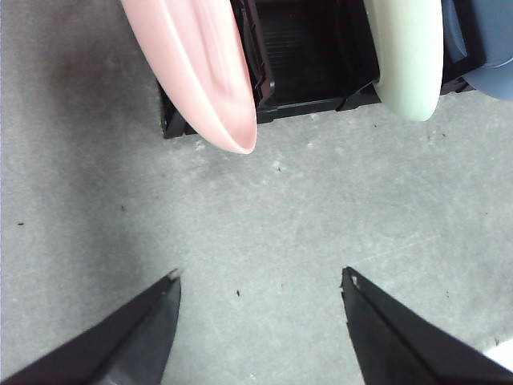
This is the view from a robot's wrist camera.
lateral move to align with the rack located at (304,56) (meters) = right by 0.04
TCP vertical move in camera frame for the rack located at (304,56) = up
